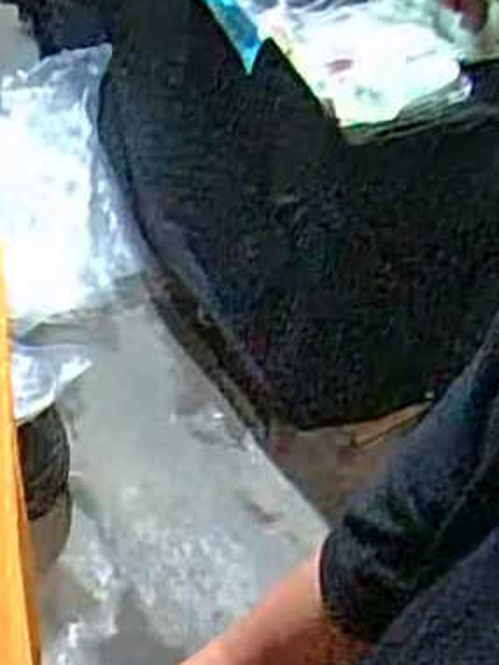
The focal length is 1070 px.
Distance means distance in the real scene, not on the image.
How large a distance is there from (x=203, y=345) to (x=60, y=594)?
582 mm

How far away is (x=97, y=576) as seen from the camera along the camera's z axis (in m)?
1.67

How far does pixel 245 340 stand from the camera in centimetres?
194.0

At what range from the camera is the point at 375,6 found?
149.8 cm

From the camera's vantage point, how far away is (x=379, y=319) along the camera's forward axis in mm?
1744

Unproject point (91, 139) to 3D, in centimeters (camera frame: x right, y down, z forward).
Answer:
(-30.4, -36.8, 208.7)

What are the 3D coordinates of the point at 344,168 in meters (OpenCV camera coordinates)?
(0.126, -0.221, 1.520)

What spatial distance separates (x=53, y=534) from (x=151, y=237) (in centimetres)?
66.9

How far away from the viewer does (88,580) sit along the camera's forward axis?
165.9 cm

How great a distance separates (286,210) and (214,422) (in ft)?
1.46

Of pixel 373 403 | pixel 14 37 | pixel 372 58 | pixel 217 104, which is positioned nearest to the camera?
pixel 372 58

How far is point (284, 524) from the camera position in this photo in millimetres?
1778

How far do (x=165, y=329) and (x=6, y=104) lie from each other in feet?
1.75

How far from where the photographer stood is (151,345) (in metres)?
2.00

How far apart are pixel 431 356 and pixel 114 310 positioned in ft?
1.96

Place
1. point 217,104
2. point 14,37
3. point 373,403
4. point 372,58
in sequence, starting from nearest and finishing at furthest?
point 372,58, point 217,104, point 373,403, point 14,37

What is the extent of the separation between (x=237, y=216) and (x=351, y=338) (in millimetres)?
271

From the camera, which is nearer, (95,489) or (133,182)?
(95,489)

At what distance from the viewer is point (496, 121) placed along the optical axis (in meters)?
1.50

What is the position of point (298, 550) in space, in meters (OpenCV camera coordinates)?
(0.081, 0.360, 1.762)

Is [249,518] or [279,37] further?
[249,518]

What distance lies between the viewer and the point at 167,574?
1693mm

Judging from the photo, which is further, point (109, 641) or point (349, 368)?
point (349, 368)
